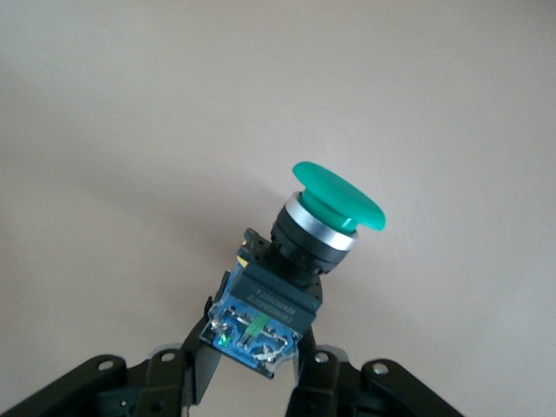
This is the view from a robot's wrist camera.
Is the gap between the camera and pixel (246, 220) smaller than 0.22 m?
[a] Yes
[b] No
b
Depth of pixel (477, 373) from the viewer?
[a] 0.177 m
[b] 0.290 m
b
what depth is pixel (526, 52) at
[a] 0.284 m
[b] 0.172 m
a
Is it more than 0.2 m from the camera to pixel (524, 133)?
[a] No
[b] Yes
b
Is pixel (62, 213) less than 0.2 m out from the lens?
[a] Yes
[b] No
b
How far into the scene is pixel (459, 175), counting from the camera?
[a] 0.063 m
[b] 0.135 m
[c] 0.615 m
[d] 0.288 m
d
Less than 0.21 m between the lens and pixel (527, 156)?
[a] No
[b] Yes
a
